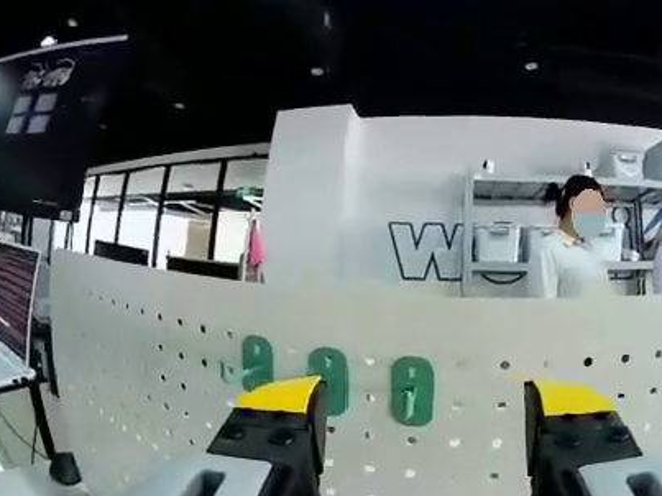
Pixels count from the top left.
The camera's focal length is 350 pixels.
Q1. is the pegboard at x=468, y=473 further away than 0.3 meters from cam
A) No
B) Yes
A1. A

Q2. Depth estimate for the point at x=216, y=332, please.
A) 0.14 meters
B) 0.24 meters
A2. B

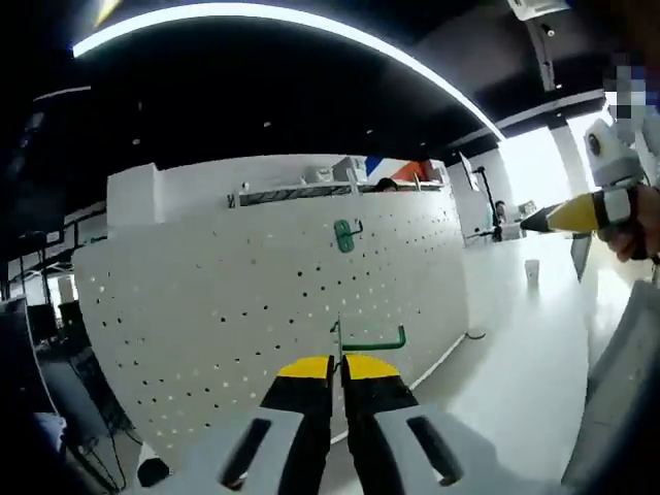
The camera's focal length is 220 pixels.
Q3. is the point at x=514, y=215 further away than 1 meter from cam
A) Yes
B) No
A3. A

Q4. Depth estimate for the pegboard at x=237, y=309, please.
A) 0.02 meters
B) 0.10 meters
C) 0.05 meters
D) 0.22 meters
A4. D

